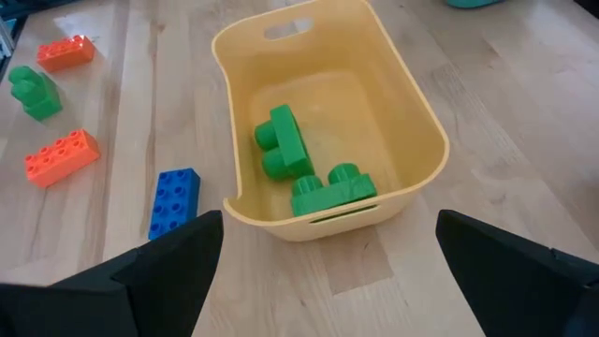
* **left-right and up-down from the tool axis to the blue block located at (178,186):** Left: 4.5 in, down: 1.8 in.
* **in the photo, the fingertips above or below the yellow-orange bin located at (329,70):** Below.
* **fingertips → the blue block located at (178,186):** 7.3 in.
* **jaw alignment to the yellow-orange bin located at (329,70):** Right: 0.8 in, up: 1.7 in.
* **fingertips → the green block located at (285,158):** 5.3 in.
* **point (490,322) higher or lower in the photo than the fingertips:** Lower.
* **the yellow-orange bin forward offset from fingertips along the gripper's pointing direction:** 9.3 in.
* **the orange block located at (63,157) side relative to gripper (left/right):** Left.
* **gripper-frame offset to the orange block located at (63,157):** Left: 9.7 in, down: 1.4 in, forward: 7.3 in.
